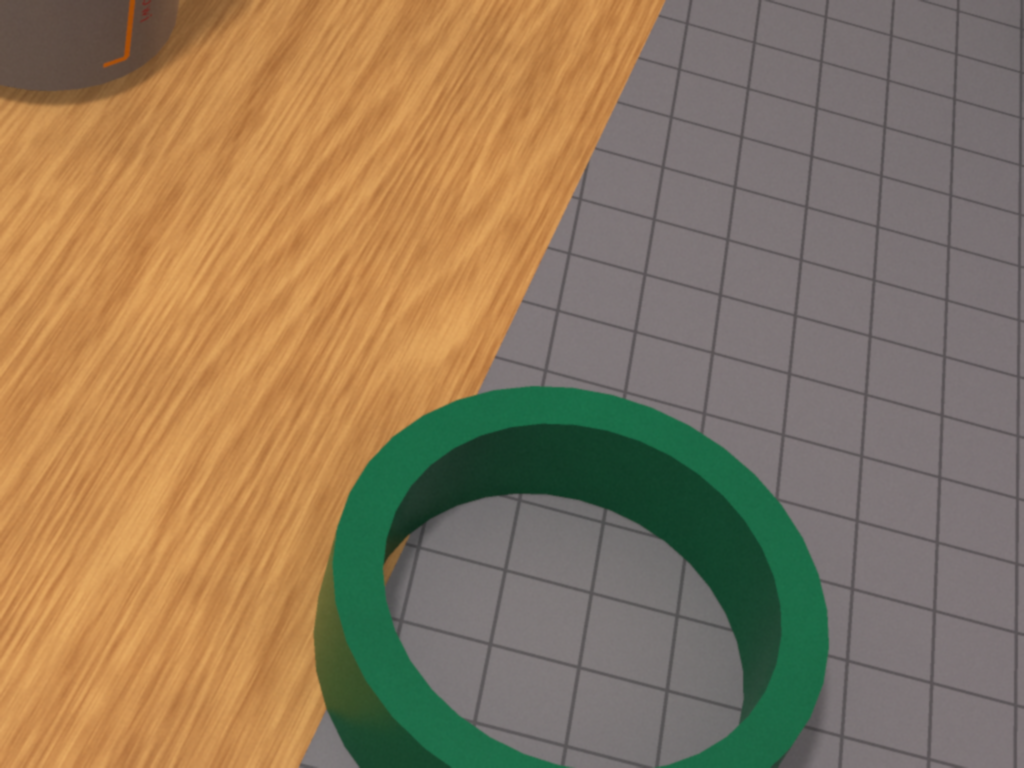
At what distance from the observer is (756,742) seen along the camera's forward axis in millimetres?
382

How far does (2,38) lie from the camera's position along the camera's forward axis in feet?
1.495

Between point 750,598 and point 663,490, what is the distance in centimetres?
2.8

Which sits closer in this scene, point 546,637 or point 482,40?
point 546,637

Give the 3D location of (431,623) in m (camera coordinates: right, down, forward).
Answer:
(-0.016, 0.046, 0.412)

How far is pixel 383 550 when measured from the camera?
390mm

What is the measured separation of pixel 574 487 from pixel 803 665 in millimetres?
65

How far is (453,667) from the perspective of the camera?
0.407 meters

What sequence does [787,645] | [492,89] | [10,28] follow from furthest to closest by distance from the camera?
[492,89] → [10,28] → [787,645]

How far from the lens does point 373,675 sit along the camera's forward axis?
1.225 ft

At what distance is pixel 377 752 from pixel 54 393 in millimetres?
104

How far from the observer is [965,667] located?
433 mm

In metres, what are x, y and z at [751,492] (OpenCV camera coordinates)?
(0.047, 0.021, 0.417)

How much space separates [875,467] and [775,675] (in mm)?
83

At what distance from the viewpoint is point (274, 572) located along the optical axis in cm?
41.1

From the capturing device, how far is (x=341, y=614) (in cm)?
38.0

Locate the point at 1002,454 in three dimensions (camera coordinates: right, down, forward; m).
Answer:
(0.109, 0.016, 0.471)

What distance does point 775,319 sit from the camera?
18.97 inches

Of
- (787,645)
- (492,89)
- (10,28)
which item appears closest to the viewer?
(787,645)

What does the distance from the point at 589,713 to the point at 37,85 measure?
0.606 feet

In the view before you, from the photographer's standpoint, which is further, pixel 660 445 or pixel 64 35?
pixel 64 35

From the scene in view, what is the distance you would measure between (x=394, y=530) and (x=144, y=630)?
0.051 metres
